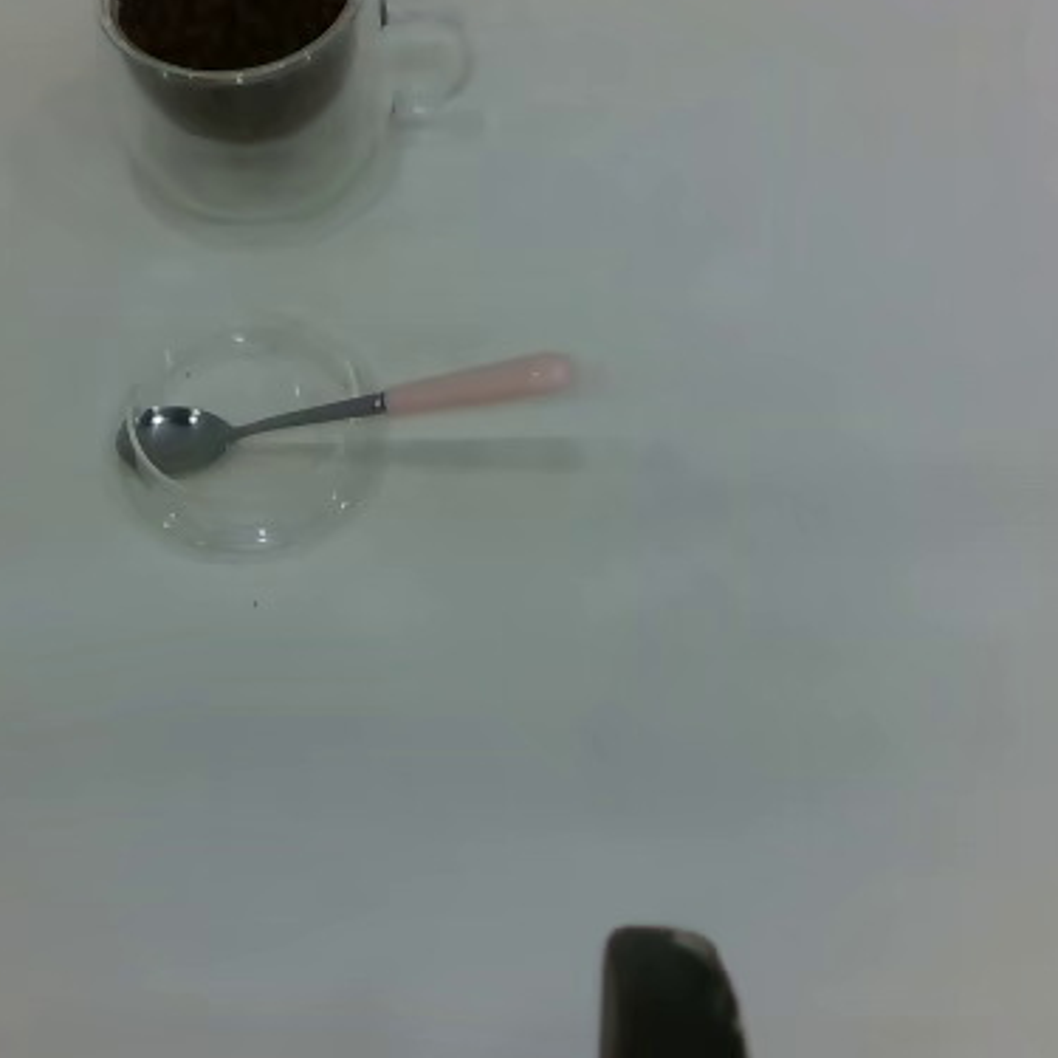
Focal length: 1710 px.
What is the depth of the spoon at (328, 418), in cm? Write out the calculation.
Physical size ≈ 14.7 cm
Edge pixels: (116, 448), (569, 385)
Apparent size = √((569 - 116)² + (448 - 385)²) = 457 px
Distance from the camera = focal length × physical size / apparent size = 1710 × 14.7 / 457 = 55.0 cm
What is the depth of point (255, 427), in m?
0.56
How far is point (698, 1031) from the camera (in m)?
0.11
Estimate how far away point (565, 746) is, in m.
0.49
